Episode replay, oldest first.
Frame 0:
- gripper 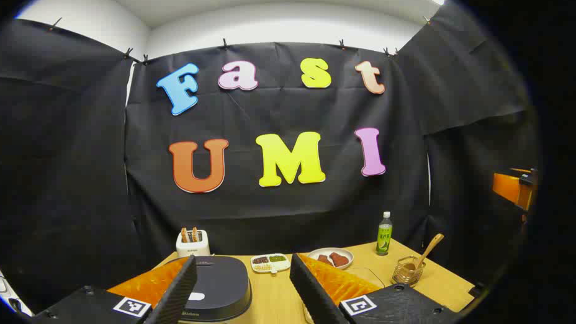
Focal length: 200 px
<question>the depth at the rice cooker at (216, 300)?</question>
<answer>The rice cooker at (216, 300) sits about 0.247 meters away.</answer>
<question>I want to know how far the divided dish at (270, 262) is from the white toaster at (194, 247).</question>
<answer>Roughly 0.315 meters in a straight line.</answer>
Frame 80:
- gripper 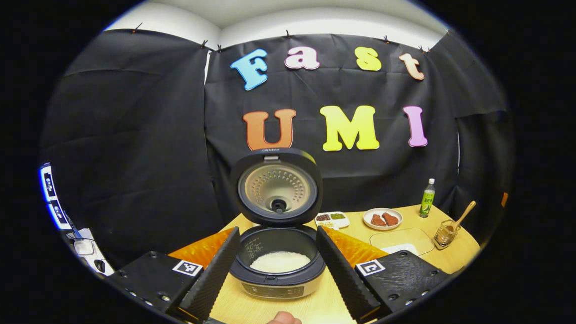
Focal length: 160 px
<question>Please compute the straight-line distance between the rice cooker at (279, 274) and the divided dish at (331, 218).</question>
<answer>Approximately 0.517 meters.</answer>
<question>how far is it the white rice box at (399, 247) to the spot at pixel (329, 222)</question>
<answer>I'd say 0.346 meters.</answer>
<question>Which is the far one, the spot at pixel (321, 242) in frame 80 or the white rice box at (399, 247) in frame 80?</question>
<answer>Farther: the white rice box at (399, 247) in frame 80</answer>
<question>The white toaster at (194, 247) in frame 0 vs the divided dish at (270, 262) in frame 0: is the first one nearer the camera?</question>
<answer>yep</answer>
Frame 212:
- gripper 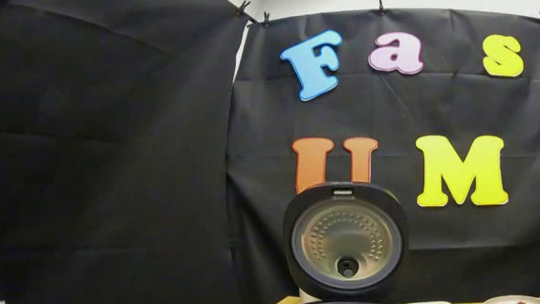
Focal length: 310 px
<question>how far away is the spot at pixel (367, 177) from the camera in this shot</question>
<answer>Close to 0.999 meters.</answer>
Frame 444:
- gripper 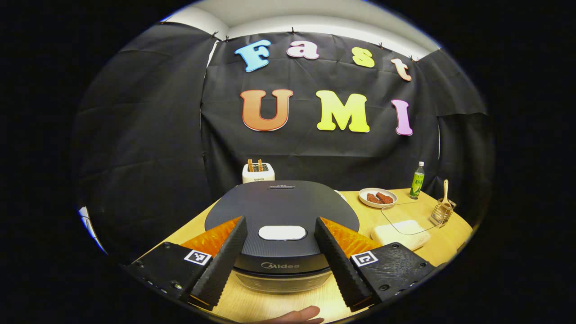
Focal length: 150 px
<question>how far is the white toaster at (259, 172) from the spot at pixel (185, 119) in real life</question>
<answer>Looks like 0.598 meters.</answer>
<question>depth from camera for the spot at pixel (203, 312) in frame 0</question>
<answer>That's 0.213 meters.</answer>
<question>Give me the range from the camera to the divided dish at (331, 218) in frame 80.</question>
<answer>0.693 meters from the camera.</answer>
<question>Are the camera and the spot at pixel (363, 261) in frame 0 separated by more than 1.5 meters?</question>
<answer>nope</answer>
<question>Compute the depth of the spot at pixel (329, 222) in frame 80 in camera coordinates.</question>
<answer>The spot at pixel (329, 222) in frame 80 sits about 0.651 meters away.</answer>
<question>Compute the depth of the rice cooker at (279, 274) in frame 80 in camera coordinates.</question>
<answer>0.230 meters from the camera.</answer>
